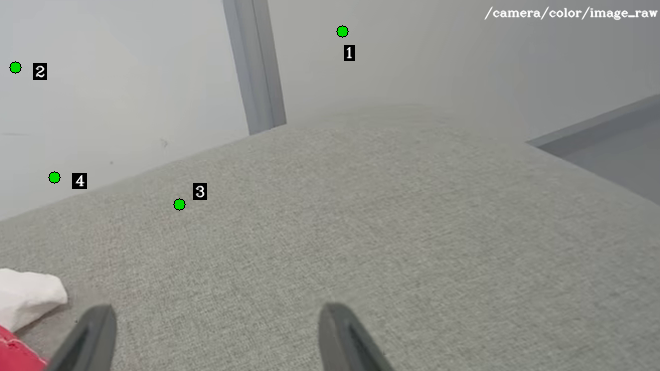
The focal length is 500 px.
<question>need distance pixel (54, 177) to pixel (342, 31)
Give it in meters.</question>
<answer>0.408</answer>
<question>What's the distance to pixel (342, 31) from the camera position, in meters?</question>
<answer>0.686</answer>
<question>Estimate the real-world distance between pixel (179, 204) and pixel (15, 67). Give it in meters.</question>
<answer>0.273</answer>
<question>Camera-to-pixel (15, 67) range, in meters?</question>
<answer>0.442</answer>
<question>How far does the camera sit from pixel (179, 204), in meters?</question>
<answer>0.319</answer>
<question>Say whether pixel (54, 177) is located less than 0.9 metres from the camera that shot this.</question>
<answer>yes</answer>
